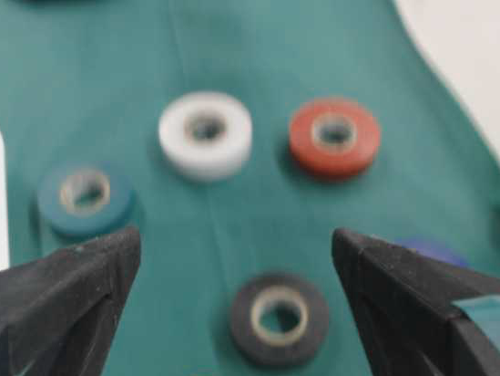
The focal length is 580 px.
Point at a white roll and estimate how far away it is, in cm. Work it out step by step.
Position in the image: (206, 127)
Endpoints: (159, 136), (250, 136)
Size in pixels = 250 − 159 = 91 px
Physical size ≈ 7.4 cm
Distance from the camera = focal length × physical size ÷ size in pixels = 580 × 7.4 ÷ 91 = 47.2 cm
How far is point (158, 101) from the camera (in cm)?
52.0
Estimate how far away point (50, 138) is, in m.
0.50
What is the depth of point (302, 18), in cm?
58.6
